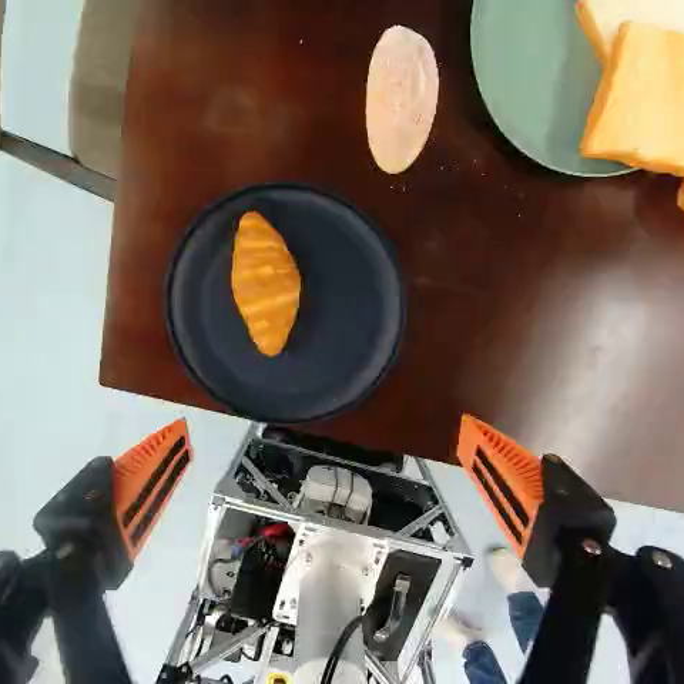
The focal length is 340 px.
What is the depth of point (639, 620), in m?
0.099
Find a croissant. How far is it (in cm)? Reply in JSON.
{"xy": [265, 285], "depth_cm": 32.5}
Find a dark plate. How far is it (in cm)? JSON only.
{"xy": [349, 344], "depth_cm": 38.3}
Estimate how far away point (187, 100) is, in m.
0.335
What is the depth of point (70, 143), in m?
0.604
